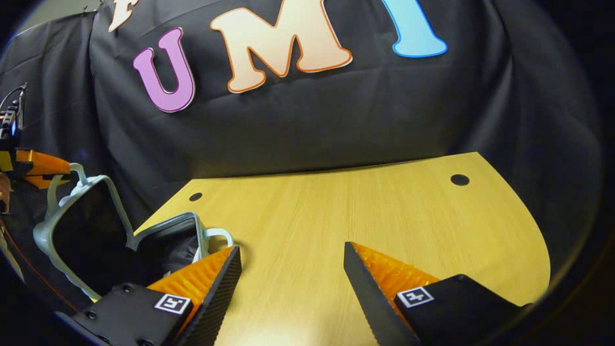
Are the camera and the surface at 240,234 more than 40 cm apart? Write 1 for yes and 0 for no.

1

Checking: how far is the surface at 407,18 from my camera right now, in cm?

39.9 cm

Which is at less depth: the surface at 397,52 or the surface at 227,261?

The surface at 227,261

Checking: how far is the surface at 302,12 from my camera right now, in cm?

44.0 cm

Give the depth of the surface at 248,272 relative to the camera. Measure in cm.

40.0 cm

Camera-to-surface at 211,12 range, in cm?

44.4 cm

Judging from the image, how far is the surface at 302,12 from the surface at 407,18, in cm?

31.8 cm

